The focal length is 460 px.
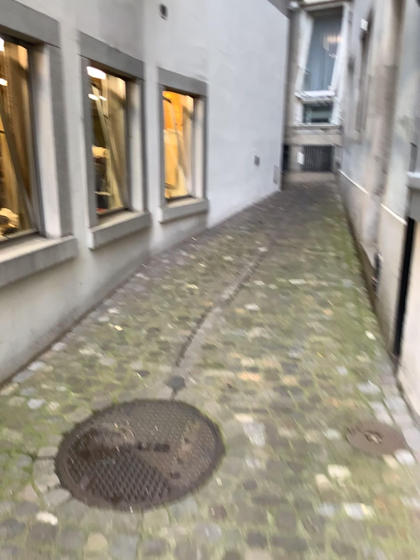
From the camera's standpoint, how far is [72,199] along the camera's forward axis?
3.01m

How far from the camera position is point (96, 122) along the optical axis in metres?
3.37

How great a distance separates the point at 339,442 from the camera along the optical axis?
213 centimetres

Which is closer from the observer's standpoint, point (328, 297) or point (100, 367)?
point (100, 367)

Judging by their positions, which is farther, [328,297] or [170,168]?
[170,168]

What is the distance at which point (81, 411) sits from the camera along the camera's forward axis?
7.80 ft

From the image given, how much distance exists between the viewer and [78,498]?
1.82 meters

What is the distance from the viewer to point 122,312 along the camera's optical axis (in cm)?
350

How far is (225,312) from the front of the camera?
3.52 metres

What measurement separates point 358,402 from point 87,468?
4.53ft

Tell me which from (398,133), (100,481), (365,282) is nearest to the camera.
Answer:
(100,481)

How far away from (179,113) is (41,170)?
7.49 feet

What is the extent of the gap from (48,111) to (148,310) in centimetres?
156

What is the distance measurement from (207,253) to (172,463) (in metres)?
3.10

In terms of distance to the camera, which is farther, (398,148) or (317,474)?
(398,148)

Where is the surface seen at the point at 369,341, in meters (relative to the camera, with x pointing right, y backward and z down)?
(1.06, -3.05, 0.45)

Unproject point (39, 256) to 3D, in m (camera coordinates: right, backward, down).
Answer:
(-0.99, -2.70, -0.10)

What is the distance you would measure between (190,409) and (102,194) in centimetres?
197

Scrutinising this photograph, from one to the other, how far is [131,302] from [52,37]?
1.91 metres

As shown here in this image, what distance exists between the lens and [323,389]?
99.4 inches

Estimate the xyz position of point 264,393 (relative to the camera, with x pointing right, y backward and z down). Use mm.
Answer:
(300, -2496, 648)

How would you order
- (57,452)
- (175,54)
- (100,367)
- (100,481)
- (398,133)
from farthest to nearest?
(175,54), (398,133), (100,367), (57,452), (100,481)

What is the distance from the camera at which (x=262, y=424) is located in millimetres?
2250
